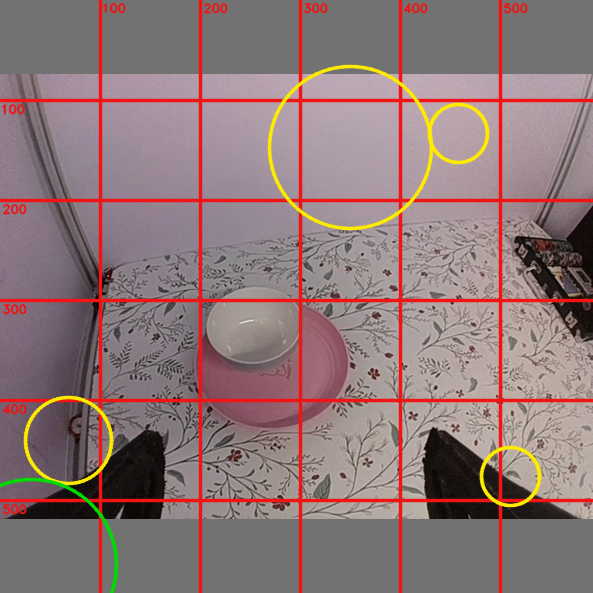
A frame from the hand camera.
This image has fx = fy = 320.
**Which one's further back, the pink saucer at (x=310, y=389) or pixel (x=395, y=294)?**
pixel (x=395, y=294)

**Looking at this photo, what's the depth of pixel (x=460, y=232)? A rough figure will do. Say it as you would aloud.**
sixty-six centimetres

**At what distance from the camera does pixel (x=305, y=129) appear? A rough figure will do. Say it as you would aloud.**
forty-seven centimetres

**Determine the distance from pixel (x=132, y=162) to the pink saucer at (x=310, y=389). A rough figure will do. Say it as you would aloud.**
forty-three centimetres

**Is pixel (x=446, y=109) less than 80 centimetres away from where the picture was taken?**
yes

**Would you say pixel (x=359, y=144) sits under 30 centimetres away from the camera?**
no

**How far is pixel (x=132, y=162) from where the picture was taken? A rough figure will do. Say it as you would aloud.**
forty-three centimetres

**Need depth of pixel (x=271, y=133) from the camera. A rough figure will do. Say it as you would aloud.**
forty-six centimetres

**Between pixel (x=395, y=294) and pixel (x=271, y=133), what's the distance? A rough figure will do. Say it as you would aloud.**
thirty-three centimetres

